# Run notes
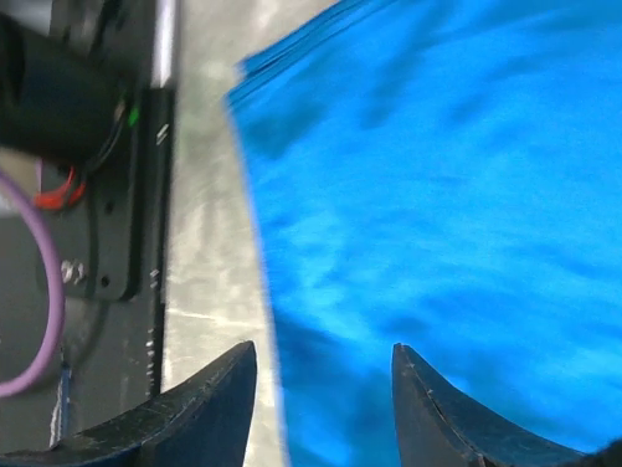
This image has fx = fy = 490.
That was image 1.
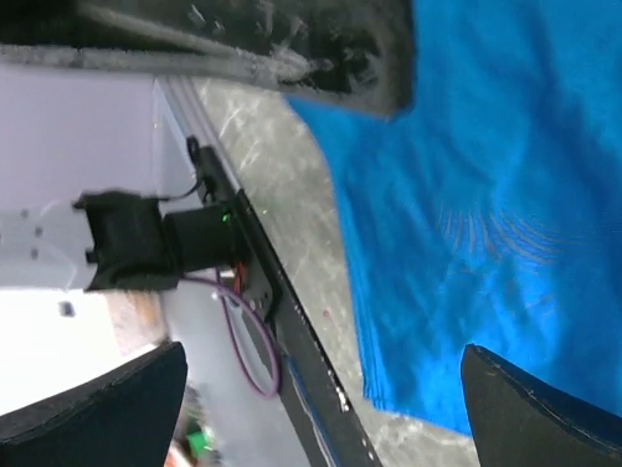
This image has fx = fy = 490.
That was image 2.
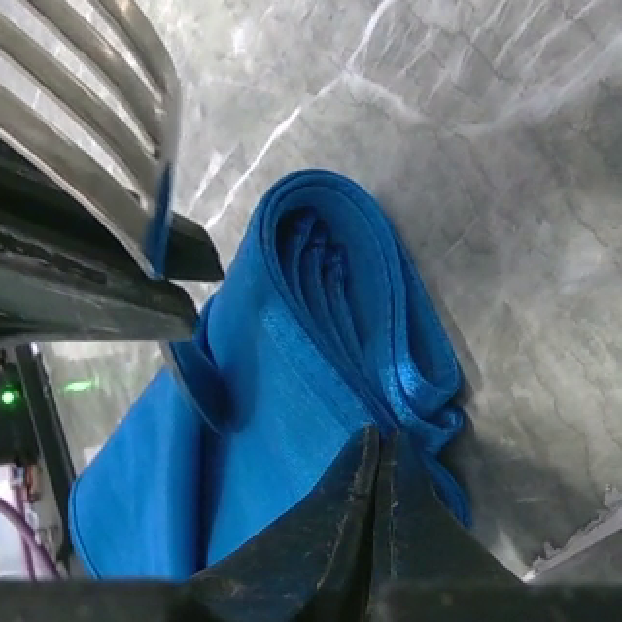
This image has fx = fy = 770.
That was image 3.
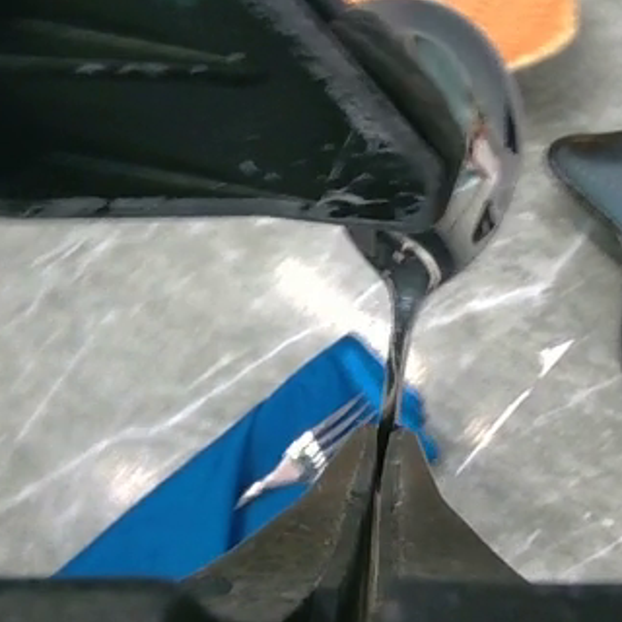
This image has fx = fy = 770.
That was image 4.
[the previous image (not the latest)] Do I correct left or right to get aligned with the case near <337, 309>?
For the case near <337, 309>, it's left.
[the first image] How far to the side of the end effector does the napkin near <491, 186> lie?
My estimate is 66 mm right.
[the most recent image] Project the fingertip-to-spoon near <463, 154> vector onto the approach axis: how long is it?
Looks like 25 mm.
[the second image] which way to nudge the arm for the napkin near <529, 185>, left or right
That's right.
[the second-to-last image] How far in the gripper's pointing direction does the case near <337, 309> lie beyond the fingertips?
About 32 mm, forward only.
